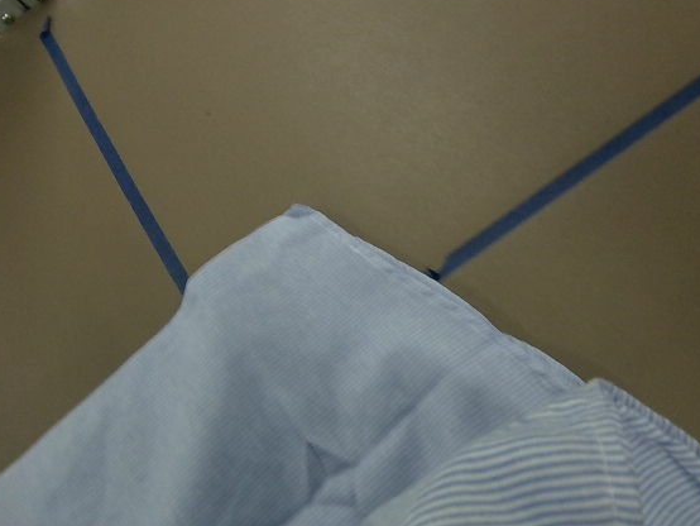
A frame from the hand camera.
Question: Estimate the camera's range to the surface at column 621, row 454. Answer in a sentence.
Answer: Measured from the camera, the surface at column 621, row 454 is 7.3 inches away.

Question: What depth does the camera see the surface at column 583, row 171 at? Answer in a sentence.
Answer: The distance between the lens and the surface at column 583, row 171 is 13.2 inches.

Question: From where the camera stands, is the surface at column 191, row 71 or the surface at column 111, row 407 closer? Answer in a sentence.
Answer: Of the surface at column 191, row 71 and the surface at column 111, row 407, the one in front from the camera's view is the surface at column 111, row 407.

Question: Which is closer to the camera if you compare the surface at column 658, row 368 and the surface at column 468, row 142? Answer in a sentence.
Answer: Between the surface at column 658, row 368 and the surface at column 468, row 142, the lens is nearest to the surface at column 658, row 368.

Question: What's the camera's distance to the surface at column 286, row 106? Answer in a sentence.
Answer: The picture puts the surface at column 286, row 106 at a depth of 15.4 inches.

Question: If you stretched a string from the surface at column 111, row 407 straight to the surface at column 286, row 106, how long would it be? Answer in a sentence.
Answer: The Euclidean distance from the surface at column 111, row 407 to the surface at column 286, row 106 measures 8.7 inches.

